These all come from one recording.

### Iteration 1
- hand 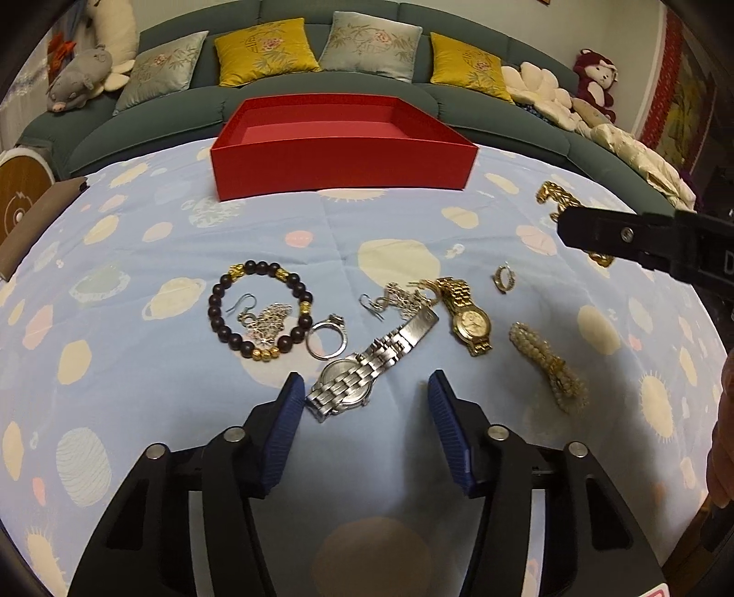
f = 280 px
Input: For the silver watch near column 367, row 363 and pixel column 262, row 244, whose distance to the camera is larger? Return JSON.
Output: {"answer": "pixel column 262, row 244"}
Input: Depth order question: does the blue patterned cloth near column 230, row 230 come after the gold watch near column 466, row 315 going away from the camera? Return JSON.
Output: {"answer": true}
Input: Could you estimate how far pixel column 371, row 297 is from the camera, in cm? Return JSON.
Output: {"answer_cm": 16.1}

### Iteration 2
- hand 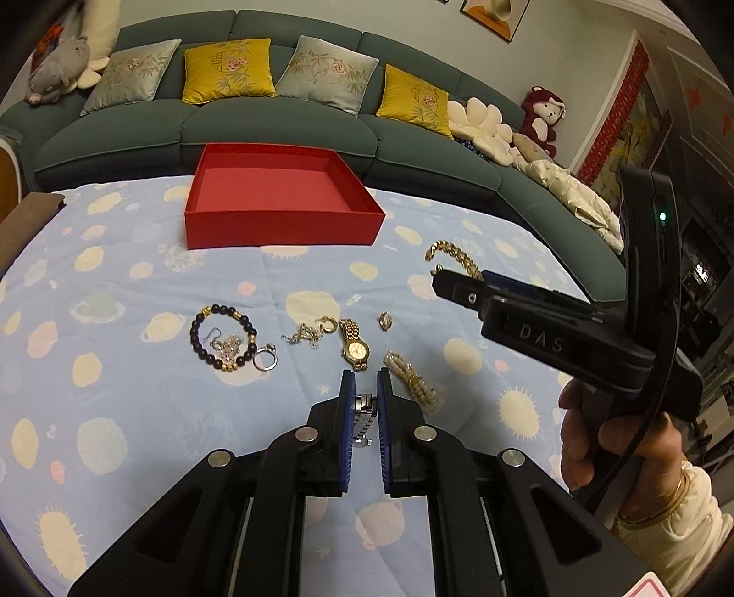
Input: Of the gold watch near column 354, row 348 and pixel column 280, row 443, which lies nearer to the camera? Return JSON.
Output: {"answer": "pixel column 280, row 443"}
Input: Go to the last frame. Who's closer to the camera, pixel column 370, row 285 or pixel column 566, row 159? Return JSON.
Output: {"answer": "pixel column 370, row 285"}
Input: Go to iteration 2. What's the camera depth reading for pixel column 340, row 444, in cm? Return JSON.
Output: {"answer_cm": 7.4}
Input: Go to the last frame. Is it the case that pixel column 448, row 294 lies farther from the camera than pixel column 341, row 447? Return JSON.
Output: {"answer": true}
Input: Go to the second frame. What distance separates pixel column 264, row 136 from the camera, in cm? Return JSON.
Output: {"answer_cm": 75.4}
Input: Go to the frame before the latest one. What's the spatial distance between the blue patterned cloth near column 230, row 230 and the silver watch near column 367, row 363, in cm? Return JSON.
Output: {"answer_cm": 14.2}
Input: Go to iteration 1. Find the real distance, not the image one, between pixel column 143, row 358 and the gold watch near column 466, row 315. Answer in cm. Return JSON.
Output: {"answer_cm": 18.1}
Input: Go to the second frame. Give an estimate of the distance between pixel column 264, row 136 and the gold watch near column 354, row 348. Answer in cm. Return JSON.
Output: {"answer_cm": 84.2}
